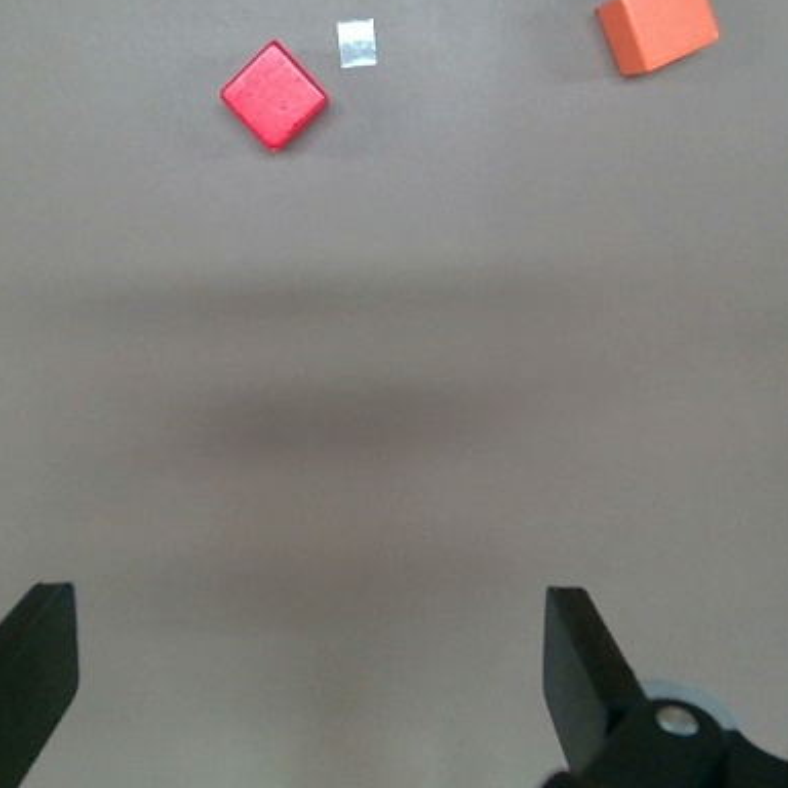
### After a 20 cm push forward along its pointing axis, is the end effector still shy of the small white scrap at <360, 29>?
yes

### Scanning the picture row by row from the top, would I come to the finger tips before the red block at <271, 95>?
no

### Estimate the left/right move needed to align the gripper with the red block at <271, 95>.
left: 4.7 cm

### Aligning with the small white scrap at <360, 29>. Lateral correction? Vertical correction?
right: 0.7 cm, up: 21.1 cm

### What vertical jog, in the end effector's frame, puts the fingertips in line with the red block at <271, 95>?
up: 16.2 cm

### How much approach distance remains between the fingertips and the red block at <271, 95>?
34.4 cm

